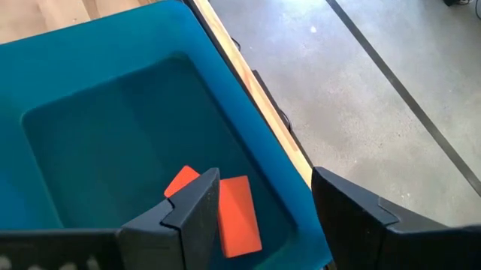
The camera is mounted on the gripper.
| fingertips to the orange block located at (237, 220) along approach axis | 0.065 meters |
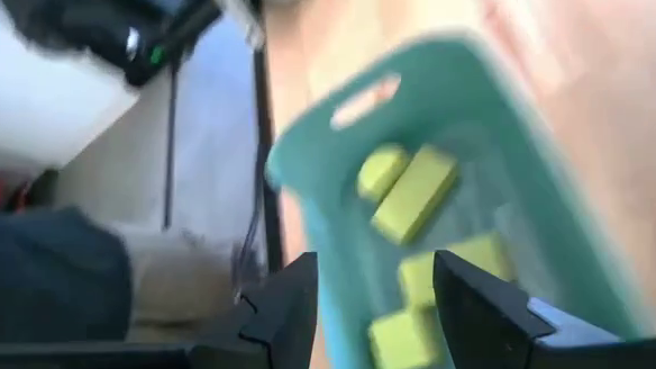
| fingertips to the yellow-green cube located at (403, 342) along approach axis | 0.073 meters |
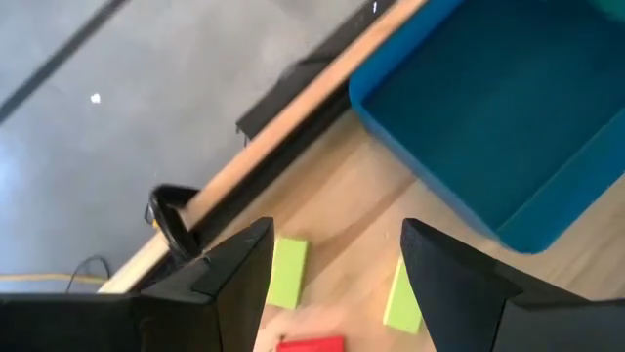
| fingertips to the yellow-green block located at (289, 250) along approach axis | 0.151 meters |
